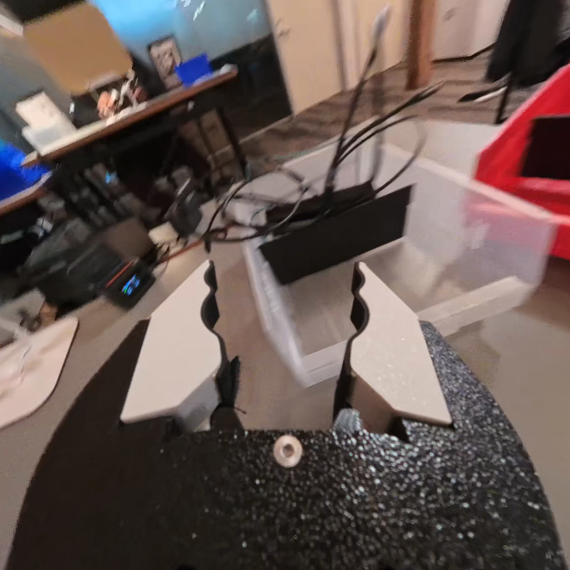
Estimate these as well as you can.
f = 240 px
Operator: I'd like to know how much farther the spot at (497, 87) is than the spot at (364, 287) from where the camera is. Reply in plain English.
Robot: My estimate is 6.8 feet.
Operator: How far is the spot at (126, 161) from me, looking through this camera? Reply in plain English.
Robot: The spot at (126, 161) sits about 5.2 feet away.
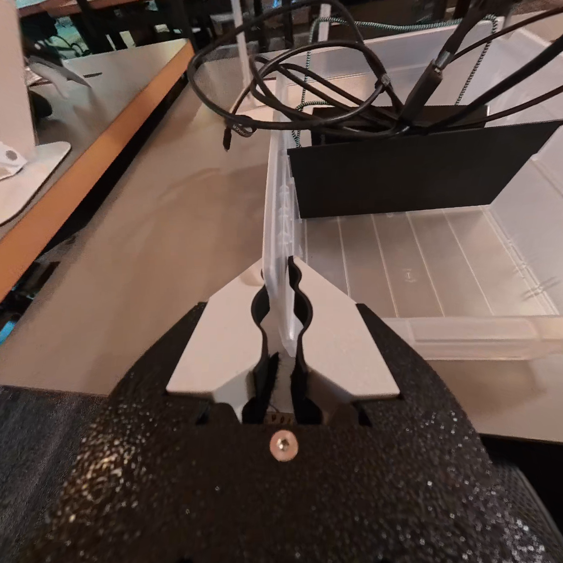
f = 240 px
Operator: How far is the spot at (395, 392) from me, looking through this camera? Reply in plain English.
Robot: The spot at (395, 392) sits about 0.2 feet away.
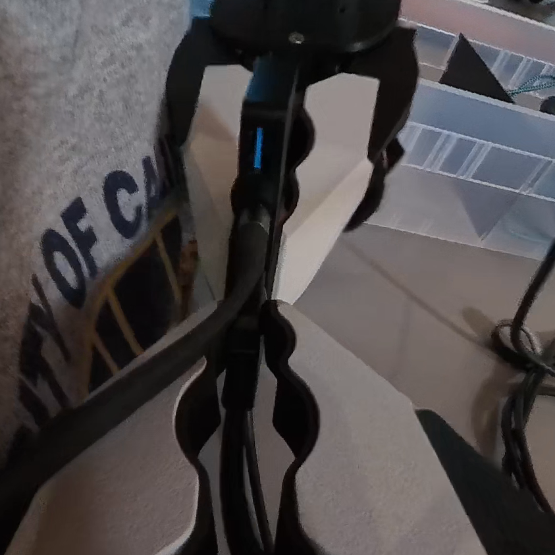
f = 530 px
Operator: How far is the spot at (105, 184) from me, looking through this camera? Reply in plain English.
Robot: The spot at (105, 184) sits about 0.5 feet away.
